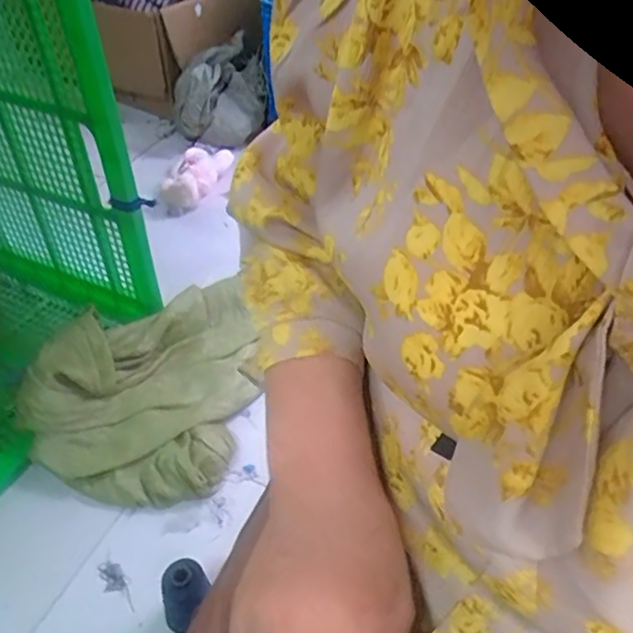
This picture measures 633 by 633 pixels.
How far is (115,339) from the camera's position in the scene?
3.433 feet

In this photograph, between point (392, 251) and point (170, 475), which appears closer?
point (392, 251)

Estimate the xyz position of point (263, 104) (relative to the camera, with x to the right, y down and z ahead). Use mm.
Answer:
(-149, -596, 1676)

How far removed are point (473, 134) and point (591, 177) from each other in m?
0.052

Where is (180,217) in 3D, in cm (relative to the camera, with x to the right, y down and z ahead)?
(-31.7, -23.1, 139.6)

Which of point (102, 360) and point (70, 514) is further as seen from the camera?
point (102, 360)

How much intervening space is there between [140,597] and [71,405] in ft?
1.049

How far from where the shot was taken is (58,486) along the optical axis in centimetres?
90.7

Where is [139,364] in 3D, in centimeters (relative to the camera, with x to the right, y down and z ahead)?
(-31.0, 8.5, 104.6)

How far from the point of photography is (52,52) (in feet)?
2.769

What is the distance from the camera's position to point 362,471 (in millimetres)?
290

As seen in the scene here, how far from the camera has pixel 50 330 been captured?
3.896 ft

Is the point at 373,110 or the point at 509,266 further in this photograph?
the point at 373,110

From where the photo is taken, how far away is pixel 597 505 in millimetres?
191

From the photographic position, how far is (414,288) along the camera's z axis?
24.4 cm

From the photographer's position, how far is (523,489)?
20.8 cm

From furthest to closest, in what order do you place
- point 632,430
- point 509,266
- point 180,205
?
point 180,205 > point 509,266 > point 632,430

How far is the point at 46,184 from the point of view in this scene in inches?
41.33

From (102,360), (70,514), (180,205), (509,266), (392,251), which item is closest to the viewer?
(509,266)

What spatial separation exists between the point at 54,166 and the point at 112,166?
0.371ft

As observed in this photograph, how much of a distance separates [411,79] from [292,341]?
0.158 metres

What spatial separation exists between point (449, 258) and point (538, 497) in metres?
0.093

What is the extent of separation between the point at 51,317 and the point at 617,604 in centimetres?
119.3
